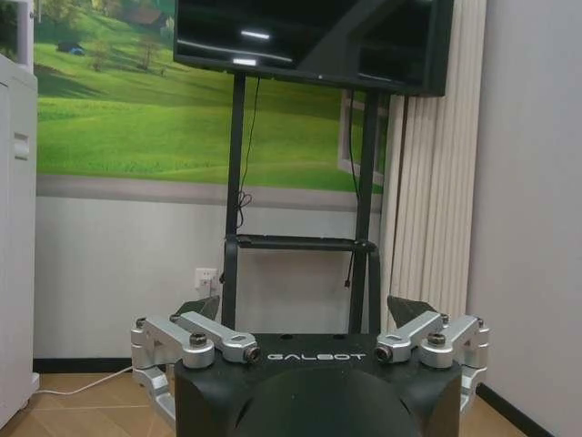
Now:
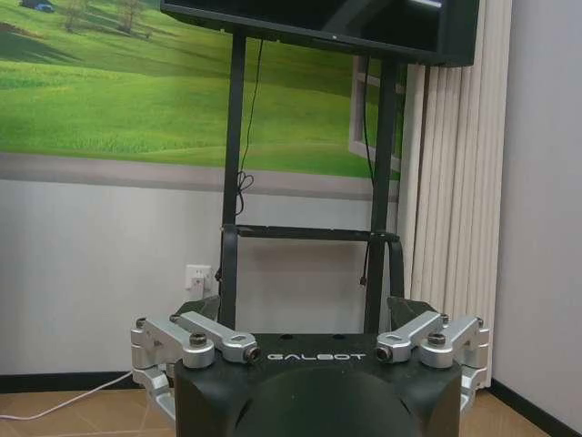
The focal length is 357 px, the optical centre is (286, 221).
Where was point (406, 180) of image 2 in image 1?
[387, 194]
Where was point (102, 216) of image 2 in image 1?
[124, 226]
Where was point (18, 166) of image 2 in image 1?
[55, 185]
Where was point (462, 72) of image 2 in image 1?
[437, 101]
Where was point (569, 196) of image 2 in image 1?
[525, 212]
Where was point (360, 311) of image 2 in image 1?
[347, 309]
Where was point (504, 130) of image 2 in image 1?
[476, 150]
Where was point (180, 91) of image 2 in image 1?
[190, 119]
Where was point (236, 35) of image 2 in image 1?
[237, 77]
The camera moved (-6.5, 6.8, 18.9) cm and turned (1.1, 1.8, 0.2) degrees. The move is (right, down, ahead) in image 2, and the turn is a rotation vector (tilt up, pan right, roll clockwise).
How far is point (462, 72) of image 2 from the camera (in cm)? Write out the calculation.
In image 1: (437, 101)
Lens distortion: small
Without the rotation = (437, 101) rotated by (-1.1, -1.8, -0.2) degrees = (423, 110)
Parallax in x = 423 - 462 = -39 px
Pixels from centre = 423 - 286 = 137 px
Depth = (focal length · move right - pixels from centre · move ahead) / parallax = (357 · (-6.5) - 137 · 18.9) / (-39) = (-2320.5 - 2589.3) / (-39) = -4909.8 / (-39) = 125.9 cm
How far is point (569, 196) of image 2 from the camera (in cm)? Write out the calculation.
In image 1: (525, 212)
Lens distortion: small
Without the rotation = (525, 212) rotated by (-1.1, -1.8, -0.2) degrees = (509, 218)
Parallax in x = 509 - 569 = -60 px
Pixels from centre = 509 - 286 = 223 px
Depth = (focal length · move right - pixels from centre · move ahead) / parallax = (357 · (-6.5) - 223 · 18.9) / (-60) = (-2320.5 - 4214.7) / (-60) = -6535.2 / (-60) = 108.9 cm
